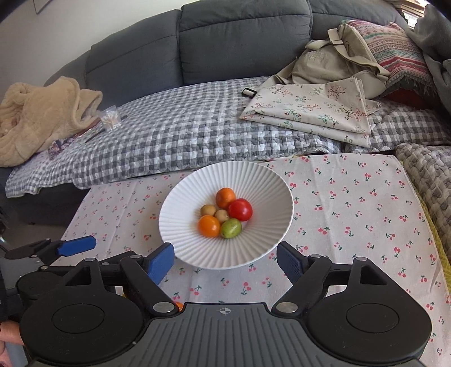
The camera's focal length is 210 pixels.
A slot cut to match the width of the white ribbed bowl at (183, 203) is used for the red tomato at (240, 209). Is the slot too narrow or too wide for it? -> Too wide.
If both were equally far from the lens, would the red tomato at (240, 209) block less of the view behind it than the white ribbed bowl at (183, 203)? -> Yes.
